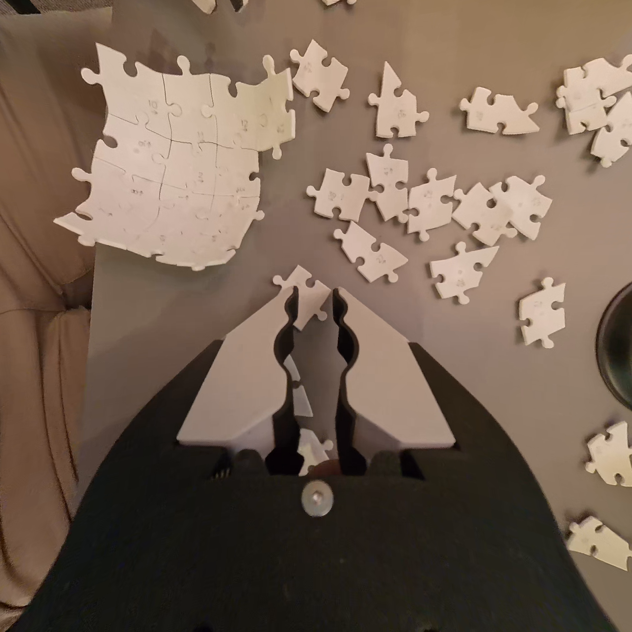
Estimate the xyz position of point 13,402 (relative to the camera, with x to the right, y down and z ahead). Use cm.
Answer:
(-21.6, 6.2, 18.9)

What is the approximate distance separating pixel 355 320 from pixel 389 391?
1.42 inches

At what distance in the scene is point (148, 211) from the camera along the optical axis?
14.3 cm

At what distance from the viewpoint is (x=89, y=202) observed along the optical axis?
127 mm

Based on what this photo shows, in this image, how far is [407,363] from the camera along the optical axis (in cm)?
8.5

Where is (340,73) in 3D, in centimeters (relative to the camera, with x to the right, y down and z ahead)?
(1.4, -14.2, 15.6)

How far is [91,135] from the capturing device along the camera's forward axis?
0.202 meters

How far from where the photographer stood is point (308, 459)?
16.0cm

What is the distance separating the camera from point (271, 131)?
0.140 meters

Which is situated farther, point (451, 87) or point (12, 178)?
point (12, 178)

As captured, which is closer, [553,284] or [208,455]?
[208,455]

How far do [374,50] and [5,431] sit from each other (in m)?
0.346

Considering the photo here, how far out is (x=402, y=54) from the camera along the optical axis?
0.519ft

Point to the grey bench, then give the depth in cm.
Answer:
(191, 342), 15.9 cm

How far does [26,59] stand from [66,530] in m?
0.345

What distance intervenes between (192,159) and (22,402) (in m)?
0.212

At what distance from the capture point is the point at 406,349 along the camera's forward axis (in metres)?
0.091

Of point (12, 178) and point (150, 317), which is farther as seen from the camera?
point (12, 178)
